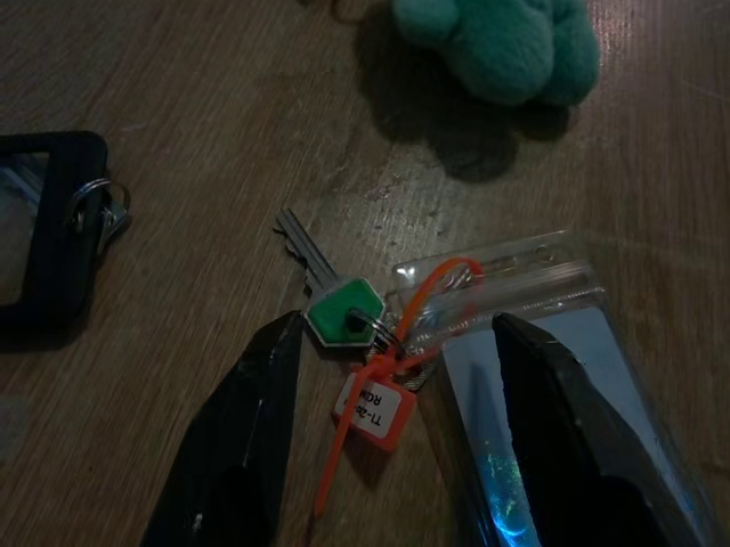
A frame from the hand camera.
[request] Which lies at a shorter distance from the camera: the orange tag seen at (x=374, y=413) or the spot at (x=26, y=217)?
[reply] the orange tag seen at (x=374, y=413)
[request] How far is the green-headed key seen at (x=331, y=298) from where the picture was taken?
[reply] 13.5 cm
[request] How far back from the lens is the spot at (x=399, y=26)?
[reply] 15.0 cm
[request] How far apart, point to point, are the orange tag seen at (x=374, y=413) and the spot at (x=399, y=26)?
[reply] 12.2 cm
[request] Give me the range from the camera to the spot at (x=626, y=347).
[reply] 13.9 cm
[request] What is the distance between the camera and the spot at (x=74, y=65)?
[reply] 17.1 cm
